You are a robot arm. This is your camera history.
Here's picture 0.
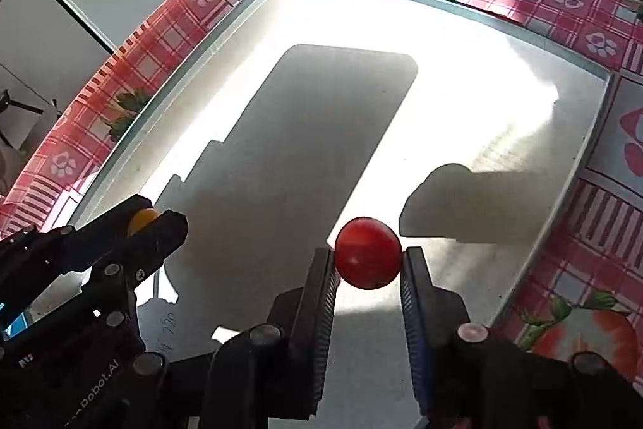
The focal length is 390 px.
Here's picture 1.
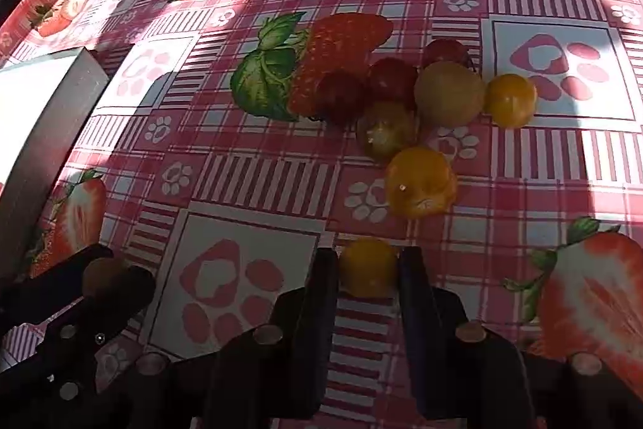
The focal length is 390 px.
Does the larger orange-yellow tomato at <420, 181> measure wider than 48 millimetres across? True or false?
False.
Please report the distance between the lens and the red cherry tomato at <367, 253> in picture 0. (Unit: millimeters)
115 millimetres.
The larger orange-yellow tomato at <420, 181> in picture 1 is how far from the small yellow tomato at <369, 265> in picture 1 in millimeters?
31 millimetres.
